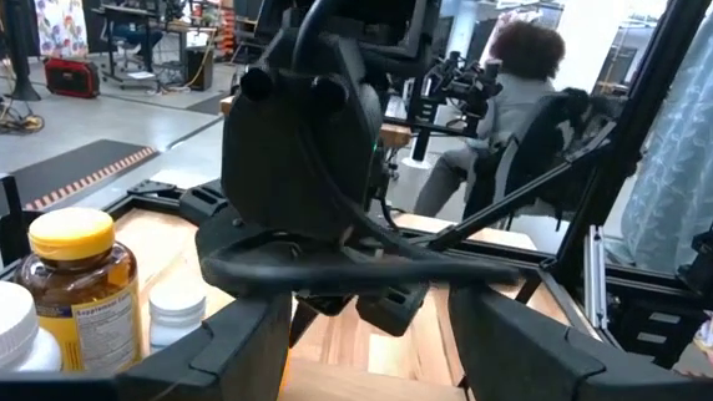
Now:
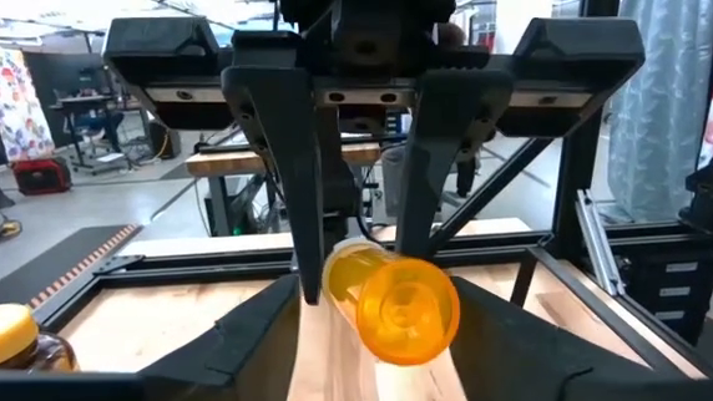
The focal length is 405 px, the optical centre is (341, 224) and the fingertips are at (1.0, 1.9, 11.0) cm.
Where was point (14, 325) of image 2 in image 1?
[101, 231]
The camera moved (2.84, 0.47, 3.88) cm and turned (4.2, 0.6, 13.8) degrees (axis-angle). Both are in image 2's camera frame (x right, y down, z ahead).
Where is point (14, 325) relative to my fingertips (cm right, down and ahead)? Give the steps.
In image 1: (101, 231)
Lens distortion: small
With the camera's turn undone = (101, 231) rotated by (-4.2, -0.6, -13.8) degrees = (105, 319)
Parallax in x = 105 - 14 = 91 px
Pixels from centre = 105 - 341 = -236 px
Depth = (focal length · move right - pixels from centre · move ahead) / parallax = (405 · 2.84 - (-236) · 3.88) / 91 = (1150.2 - (-915.68)) / 91 = 2065.88 / 91 = 22.7 cm
Right of the camera ≈ -18.6 cm
Down from the camera ≈ 5.7 cm
Offset = (right, down, depth) - fingertips = (-18.6, 5.7, 22.7) - (1.0, 1.9, 11.0) = (-19.6, 3.8, 11.7) cm
Would the fingertips close on that exact spot? no
